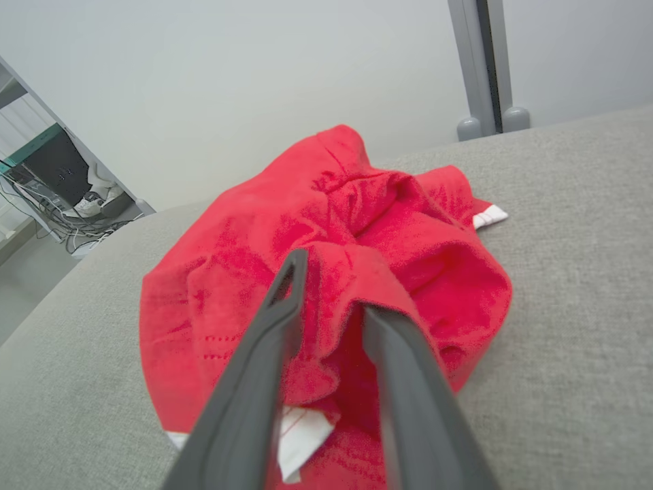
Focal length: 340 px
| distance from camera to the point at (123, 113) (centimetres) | 78 |
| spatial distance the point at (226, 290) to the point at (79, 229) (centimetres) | 219 |
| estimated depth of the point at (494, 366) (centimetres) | 14 |
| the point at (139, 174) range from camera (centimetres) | 94 |
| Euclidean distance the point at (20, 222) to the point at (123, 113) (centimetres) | 269 |
